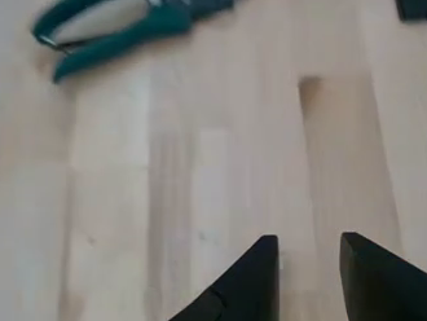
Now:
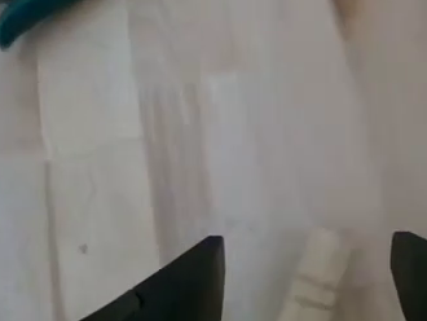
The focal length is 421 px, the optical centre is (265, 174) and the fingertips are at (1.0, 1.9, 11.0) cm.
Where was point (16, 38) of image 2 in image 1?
[64, 76]
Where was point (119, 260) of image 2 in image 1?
[117, 253]
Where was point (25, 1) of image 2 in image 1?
[79, 54]
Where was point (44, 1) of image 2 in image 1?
[93, 57]
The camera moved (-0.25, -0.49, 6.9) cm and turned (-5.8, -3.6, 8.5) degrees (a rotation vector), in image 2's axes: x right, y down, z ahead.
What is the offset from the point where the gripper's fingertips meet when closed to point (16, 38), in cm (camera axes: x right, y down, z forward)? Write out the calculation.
Match in image 1: (64, 76)
Lens distortion: small
Corrected for the turn = (64, 76) rotated by (5.8, 3.6, -8.5) degrees = (76, 63)
Parallax in x = 76 - 16 = 60 px
Pixels from centre = 76 - 265 = -189 px
Depth = (focal length × move right - pixels from centre × move ahead) / parallax = (421 × (-0.25) - (-189) × 6.9) / 60 = (-105.25 - (-1304.1)) / 60 = 1198.85 / 60 = 20.0 cm
Right of the camera ≈ -12.0 cm
Down from the camera ≈ -6.6 cm
From the fingertips = (right, down, depth) - fingertips = (-12.0, -6.6, 20.0) - (1.0, 1.9, 11.0) = (-13.0, -8.5, 9.0) cm
Would closing now pinch that exact spot? no
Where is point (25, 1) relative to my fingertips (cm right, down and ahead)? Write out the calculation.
Match in image 1: (79, 54)
Lens distortion: small
Corrected for the turn = (79, 54) rotated by (5.8, 3.6, -8.5) degrees = (86, 38)
Parallax in x = 86 - 25 = 61 px
Pixels from centre = 86 - 265 = -179 px
Depth = (focal length × move right - pixels from centre × move ahead) / parallax = (421 × (-0.25) - (-179) × 6.9) / 61 = (-105.25 - (-1235.1)) / 61 = 1129.85 / 61 = 18.5 cm
Right of the camera ≈ -10.7 cm
Down from the camera ≈ -7.7 cm
From the fingertips = (right, down, depth) - fingertips = (-10.7, -7.7, 18.5) - (1.0, 1.9, 11.0) = (-11.7, -9.6, 7.5) cm
Would closing now pinch that exact spot? no
